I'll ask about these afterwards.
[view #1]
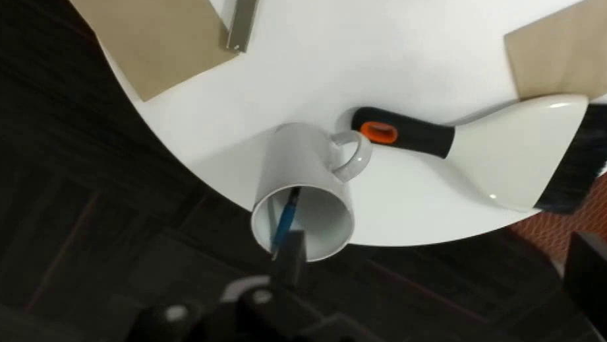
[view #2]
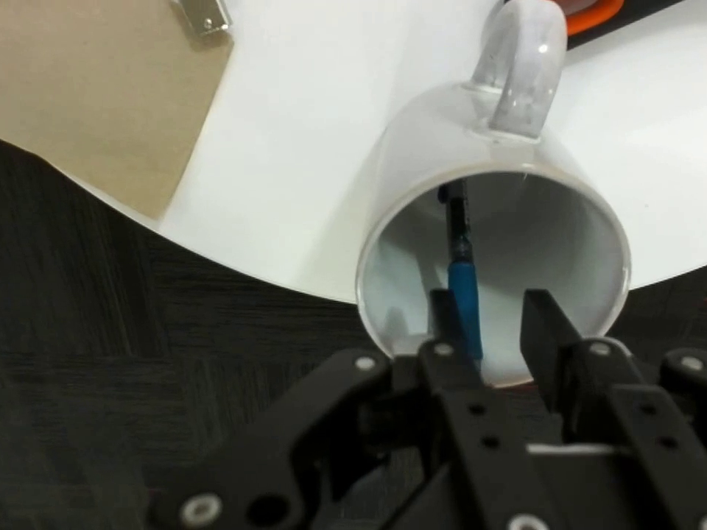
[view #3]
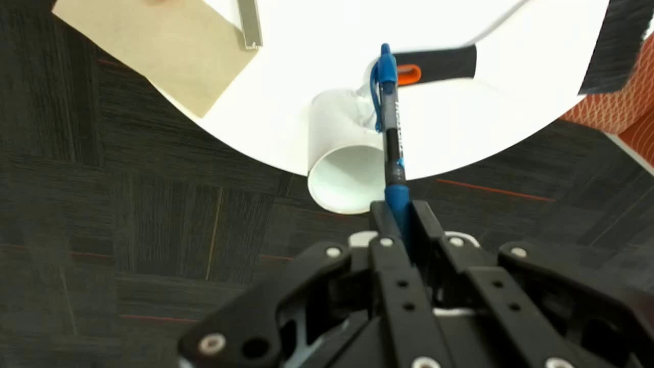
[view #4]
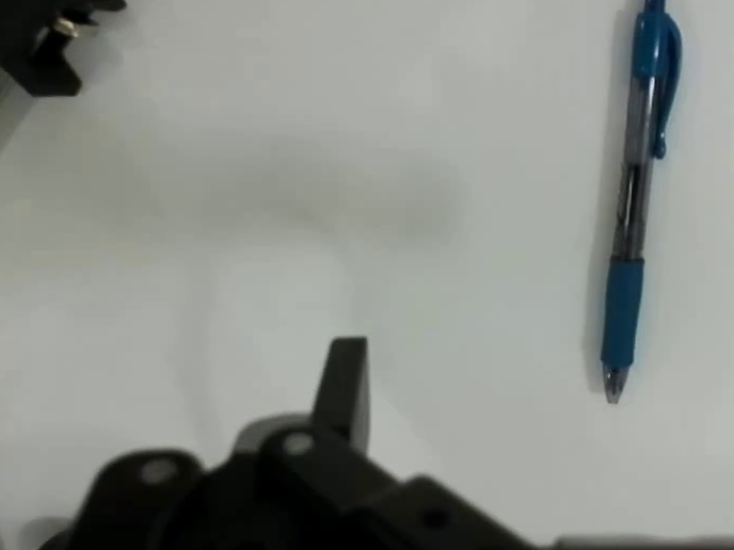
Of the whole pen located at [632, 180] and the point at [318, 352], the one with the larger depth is the point at [318, 352].
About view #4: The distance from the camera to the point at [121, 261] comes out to 30.7 centimetres.
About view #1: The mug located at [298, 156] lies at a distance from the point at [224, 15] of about 14.2 centimetres.
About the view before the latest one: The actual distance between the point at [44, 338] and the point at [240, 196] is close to 152.0 centimetres.
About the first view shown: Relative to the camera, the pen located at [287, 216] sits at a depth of 43.0 centimetres.
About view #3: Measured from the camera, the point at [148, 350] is 224.4 centimetres away.
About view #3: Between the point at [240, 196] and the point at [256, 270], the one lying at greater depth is the point at [256, 270].
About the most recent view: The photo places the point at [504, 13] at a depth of 24.5 centimetres.
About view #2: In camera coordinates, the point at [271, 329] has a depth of 127.7 centimetres.
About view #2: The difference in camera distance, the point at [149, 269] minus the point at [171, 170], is 91.5 centimetres.
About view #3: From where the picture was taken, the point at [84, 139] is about 125.4 centimetres away.
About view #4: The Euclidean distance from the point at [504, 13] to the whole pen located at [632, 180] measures 6.7 centimetres.
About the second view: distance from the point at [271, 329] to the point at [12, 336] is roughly 61.2 centimetres
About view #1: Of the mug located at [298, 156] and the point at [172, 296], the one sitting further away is the point at [172, 296].
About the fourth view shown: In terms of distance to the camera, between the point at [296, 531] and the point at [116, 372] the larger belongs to the point at [116, 372].
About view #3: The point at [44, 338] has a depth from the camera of 202.7 centimetres.
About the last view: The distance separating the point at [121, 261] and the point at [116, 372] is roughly 4.8 centimetres.
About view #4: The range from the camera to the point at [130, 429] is 33.2 centimetres.
